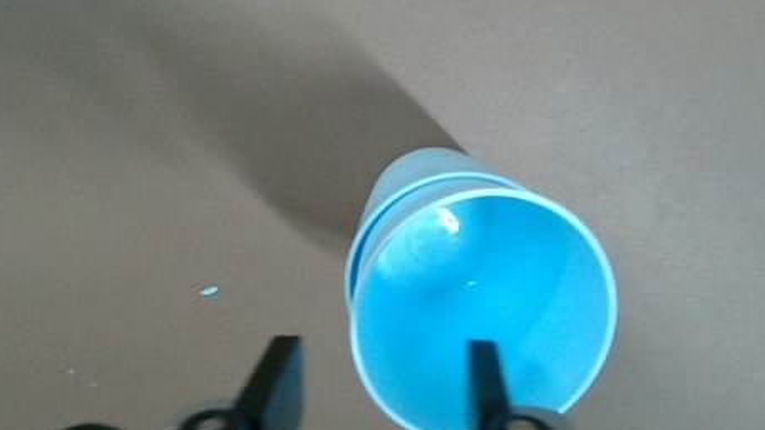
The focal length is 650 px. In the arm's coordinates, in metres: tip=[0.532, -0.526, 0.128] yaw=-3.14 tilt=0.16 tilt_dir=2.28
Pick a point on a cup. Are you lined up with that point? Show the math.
Cup: at (461, 255)
Spot straight below the gripper: (379, 349)
Error right in the image ≈ 0.039 m
Error up in the image ≈ -0.008 m, after correcting for the viewing angle (in raw pixels, the point is above the landing spot)
Image right, in the arm's axes = (cos(yaw), sin(yaw)) = (cos(-3.14), sin(-3.14)) = (-1.000, -0.002)
Image up, in the arm's axes = (-sin(yaw), cos(yaw)) = (0.002, -1.000)
Move = error right * image right + error up * image up = 0.039 * (-1.000, -0.002) + (-0.008) * (0.002, -1.000) = (-0.039, 0.008) m
Target = tip + move = (0.532, -0.526) + (-0.039, 0.008) = (0.493, -0.518) m
Distance to move = sqrt((-0.039)^2 + 0.008^2) = 0.040 m
Lined up (within 0.02 m)? 0.040 >= 0.02, so no
